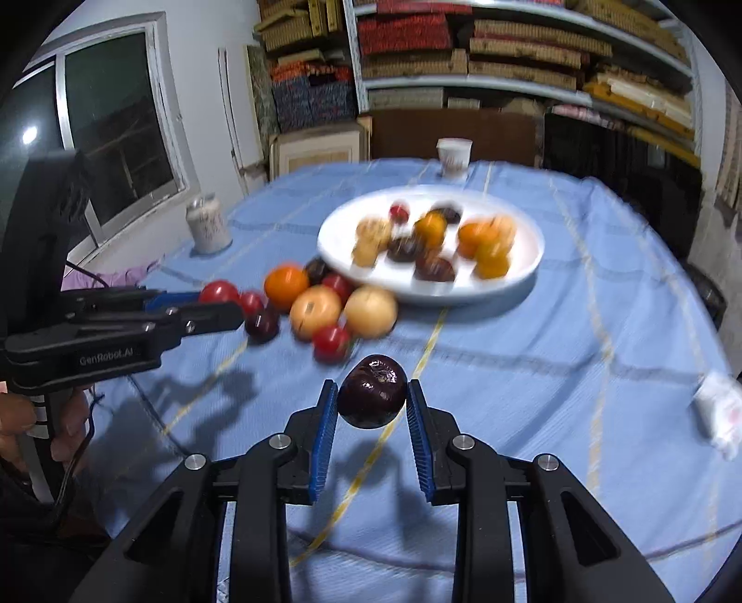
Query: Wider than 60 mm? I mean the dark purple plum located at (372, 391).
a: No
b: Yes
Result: a: No
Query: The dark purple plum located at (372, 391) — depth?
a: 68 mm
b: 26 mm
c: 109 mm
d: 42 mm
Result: c: 109 mm
